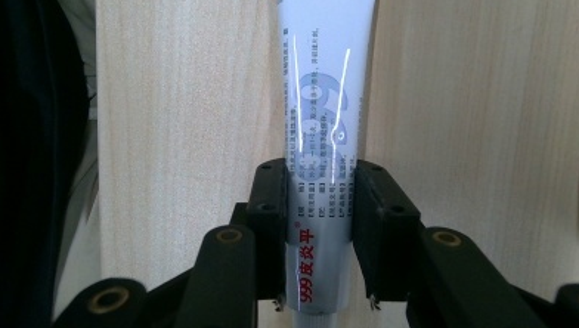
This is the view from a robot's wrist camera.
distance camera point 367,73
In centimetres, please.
10.8 centimetres
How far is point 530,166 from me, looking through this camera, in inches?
4.3 inches
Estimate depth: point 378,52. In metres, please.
0.108 metres
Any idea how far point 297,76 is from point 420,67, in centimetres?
4.9 centimetres
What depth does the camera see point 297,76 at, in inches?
3.3 inches
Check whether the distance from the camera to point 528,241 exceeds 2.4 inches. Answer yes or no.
yes
